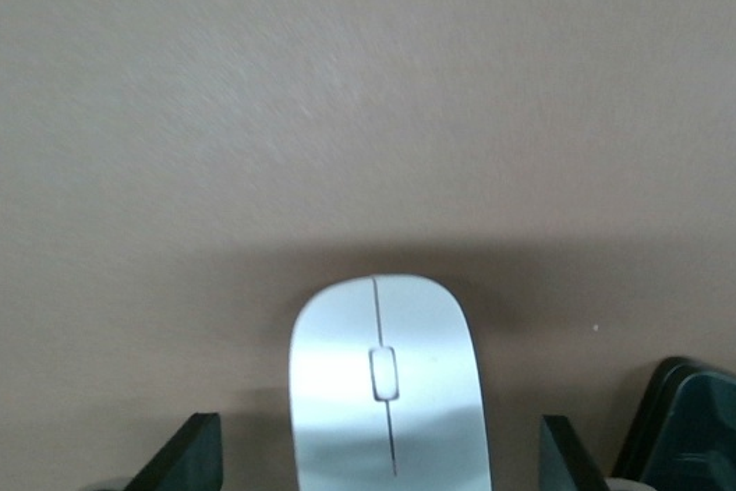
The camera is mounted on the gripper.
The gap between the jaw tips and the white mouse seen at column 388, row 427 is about 0.3 cm.
